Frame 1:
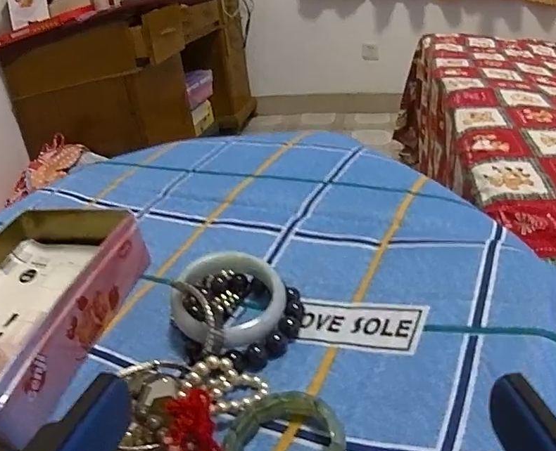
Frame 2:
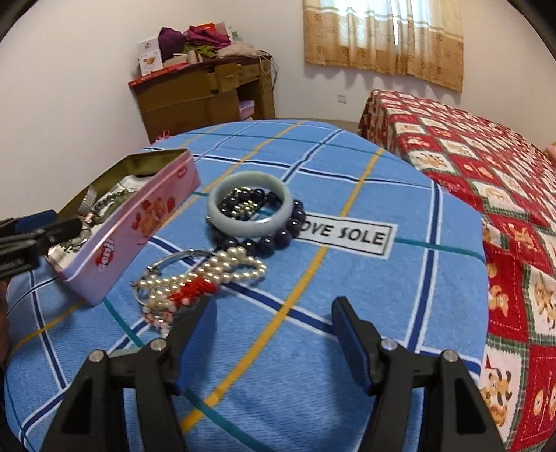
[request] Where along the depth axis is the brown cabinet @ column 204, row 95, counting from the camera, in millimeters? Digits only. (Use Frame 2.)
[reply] 1032
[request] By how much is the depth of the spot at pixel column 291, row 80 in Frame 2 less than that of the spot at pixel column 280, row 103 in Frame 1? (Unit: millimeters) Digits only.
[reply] 517
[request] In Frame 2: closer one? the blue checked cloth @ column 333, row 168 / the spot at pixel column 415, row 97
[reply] blue checked cloth @ column 333, row 168
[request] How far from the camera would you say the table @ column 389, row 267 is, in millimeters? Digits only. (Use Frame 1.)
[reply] 283
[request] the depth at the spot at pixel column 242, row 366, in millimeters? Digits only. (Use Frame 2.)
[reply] 104
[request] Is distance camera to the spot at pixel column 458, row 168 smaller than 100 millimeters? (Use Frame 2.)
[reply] No.
